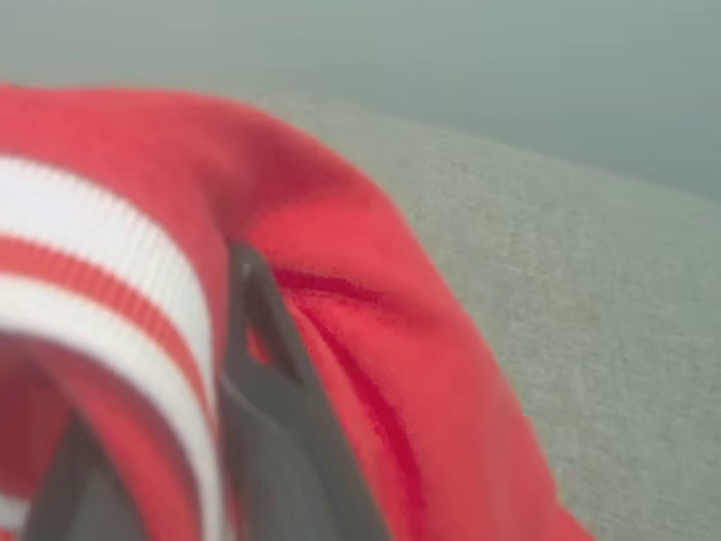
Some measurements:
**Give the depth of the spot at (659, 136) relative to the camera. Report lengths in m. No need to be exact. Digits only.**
0.62

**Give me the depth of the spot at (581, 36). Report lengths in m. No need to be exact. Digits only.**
0.58

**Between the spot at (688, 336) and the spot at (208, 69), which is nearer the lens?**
spot at (688, 336)

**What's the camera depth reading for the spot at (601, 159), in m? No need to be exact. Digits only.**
0.64

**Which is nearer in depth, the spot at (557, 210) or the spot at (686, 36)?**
spot at (557, 210)

